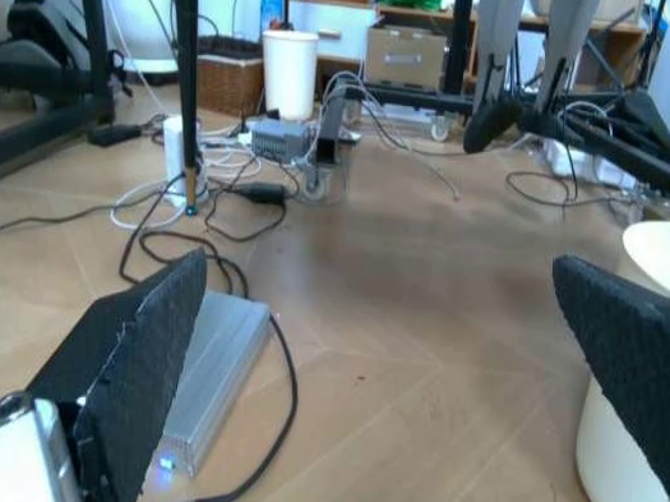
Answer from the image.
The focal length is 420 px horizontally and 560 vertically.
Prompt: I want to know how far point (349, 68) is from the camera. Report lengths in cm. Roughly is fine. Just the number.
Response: 225

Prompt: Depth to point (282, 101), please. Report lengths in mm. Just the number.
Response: 1798

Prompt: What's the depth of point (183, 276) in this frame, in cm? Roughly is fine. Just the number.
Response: 10

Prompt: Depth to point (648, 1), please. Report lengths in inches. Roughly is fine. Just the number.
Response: 83

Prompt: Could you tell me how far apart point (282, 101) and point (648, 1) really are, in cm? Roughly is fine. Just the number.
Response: 192

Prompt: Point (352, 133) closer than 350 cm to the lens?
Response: Yes

